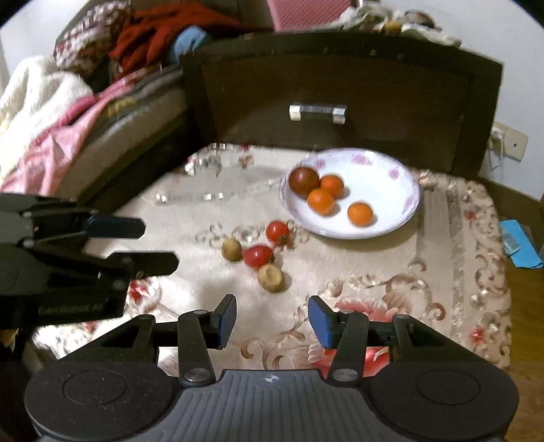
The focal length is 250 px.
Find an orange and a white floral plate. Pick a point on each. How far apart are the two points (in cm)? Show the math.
Orange: at (320, 200), depth ~ 30.0 cm
White floral plate: at (374, 178), depth ~ 33.5 cm
Offset in the image plane ~ 9.8 cm
Depth offset = 33.5 - 30.0 = 3.5 cm
Total distance = sqrt(offset in the image plane**2 + depth offset**2) = sqrt(9.8**2 + 3.5**2) = 10.4 cm
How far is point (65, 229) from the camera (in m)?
0.136
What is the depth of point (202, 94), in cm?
42.0
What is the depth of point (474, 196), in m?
0.287
